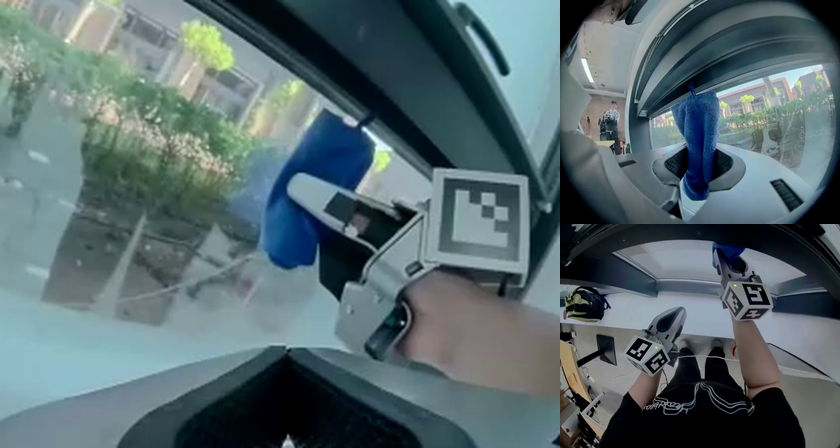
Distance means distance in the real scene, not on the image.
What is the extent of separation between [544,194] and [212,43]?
23.61 inches

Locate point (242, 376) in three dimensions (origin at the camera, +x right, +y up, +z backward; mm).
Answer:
(-11, -46, -87)

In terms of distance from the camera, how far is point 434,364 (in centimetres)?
19.1

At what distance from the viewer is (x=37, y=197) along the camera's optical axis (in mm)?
249

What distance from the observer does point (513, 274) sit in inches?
6.41

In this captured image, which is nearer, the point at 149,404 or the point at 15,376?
the point at 149,404

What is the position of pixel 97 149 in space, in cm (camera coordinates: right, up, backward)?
(-17.0, 6.7, -25.2)

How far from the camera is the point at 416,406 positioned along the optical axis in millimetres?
69

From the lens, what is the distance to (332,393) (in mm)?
83

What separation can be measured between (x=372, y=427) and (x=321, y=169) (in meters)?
0.215

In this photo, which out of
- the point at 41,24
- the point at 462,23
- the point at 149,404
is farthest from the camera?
the point at 462,23

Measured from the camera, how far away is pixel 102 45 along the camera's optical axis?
0.684 ft

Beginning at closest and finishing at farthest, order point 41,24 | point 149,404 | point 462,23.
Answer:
point 149,404, point 41,24, point 462,23

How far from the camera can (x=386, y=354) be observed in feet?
0.690

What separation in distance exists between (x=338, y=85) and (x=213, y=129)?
0.131 metres

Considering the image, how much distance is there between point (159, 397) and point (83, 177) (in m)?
0.260

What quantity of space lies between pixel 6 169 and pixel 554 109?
0.859 metres

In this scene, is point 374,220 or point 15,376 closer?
point 374,220

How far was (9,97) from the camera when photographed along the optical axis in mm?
194

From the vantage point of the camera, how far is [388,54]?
0.765ft

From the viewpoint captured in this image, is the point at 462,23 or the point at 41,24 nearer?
the point at 41,24

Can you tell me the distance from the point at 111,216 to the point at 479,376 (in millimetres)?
347

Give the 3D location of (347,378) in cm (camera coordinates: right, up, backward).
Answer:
(2.0, -4.7, -8.5)
